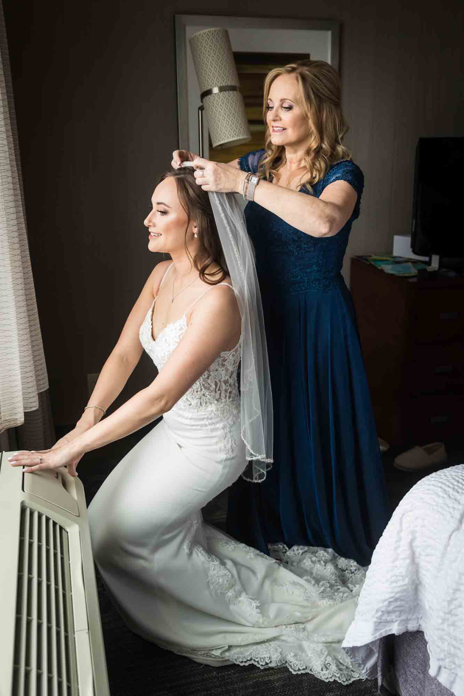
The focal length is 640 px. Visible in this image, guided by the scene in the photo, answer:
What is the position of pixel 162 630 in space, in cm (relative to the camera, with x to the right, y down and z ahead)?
(-19, 76, 172)

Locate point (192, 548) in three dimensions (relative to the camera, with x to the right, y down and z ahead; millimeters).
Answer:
(-107, 541, 1731)

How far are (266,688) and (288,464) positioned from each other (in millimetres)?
642

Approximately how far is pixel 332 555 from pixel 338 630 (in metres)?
0.31

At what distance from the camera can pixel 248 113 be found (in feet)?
10.0

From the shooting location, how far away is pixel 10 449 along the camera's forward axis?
7.96 feet

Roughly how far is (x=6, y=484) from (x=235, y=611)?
0.83m

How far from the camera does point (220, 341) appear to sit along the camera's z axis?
1635mm

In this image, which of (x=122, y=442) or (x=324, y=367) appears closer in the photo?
(x=324, y=367)

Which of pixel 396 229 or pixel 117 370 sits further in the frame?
pixel 396 229

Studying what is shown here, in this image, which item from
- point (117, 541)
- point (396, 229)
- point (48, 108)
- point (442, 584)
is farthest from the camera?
point (396, 229)

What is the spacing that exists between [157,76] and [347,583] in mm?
2279

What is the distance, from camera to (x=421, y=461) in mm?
2834

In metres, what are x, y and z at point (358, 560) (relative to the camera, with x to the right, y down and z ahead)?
(0.41, 0.69, 2.07)

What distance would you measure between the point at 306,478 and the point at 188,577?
533 mm

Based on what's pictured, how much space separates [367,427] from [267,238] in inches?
26.5

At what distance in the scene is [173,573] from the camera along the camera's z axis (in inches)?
66.3

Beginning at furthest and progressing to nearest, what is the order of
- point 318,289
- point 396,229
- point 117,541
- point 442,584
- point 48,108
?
point 396,229
point 48,108
point 318,289
point 117,541
point 442,584

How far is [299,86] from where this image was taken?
1828 mm

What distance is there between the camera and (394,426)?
296 centimetres

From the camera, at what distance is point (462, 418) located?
2.99m

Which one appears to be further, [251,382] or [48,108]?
[48,108]

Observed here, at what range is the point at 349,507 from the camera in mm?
2061
